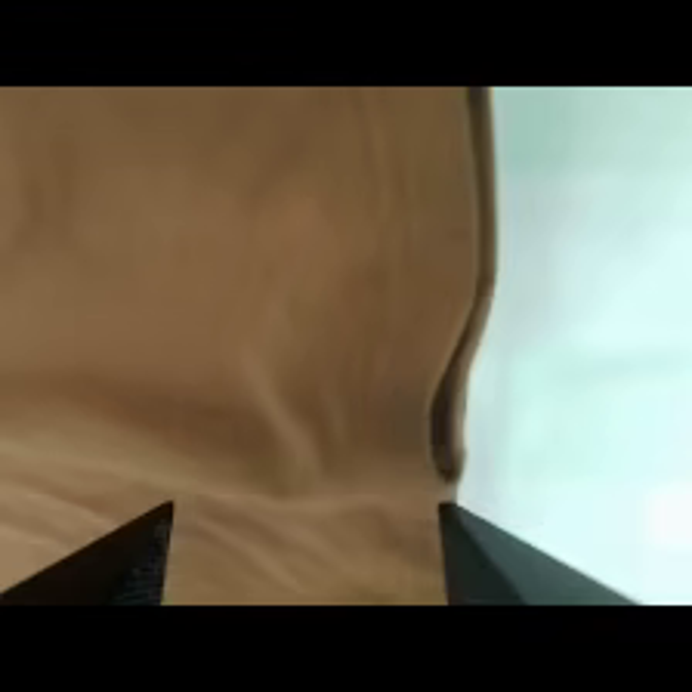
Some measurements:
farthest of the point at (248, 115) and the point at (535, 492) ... the point at (535, 492)
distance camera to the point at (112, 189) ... 19 centimetres
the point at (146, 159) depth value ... 18 centimetres
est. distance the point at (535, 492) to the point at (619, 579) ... 4 centimetres
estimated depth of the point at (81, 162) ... 19 centimetres
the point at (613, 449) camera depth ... 18 centimetres
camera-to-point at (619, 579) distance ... 20 centimetres
